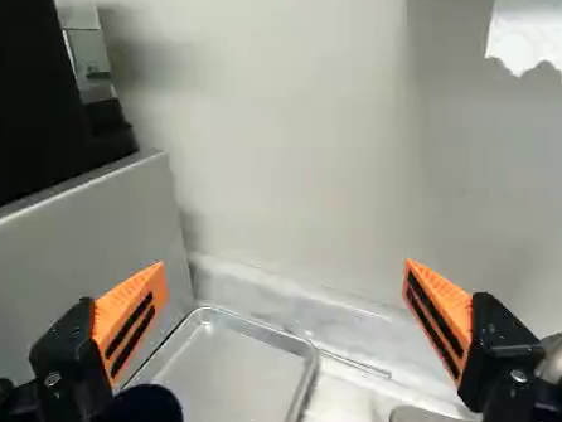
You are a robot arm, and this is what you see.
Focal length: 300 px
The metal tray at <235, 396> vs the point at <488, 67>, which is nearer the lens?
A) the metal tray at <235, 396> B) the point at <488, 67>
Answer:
B)
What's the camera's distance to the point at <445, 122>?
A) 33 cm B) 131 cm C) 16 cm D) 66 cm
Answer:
A)
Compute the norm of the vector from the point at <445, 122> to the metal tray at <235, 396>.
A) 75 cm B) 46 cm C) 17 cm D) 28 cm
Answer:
B)
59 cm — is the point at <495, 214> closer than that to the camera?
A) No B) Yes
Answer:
B)
